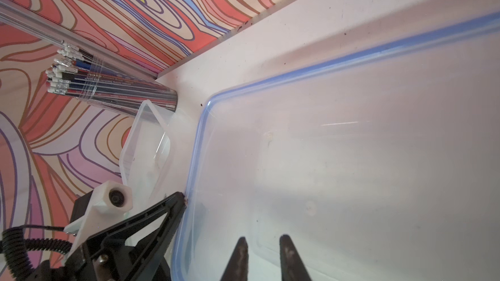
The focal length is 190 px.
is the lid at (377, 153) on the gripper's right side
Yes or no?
Yes.

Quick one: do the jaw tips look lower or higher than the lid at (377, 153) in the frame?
In the frame, the jaw tips appear lower than the lid at (377, 153).

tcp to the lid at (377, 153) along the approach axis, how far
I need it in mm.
73 mm from the fingertips.

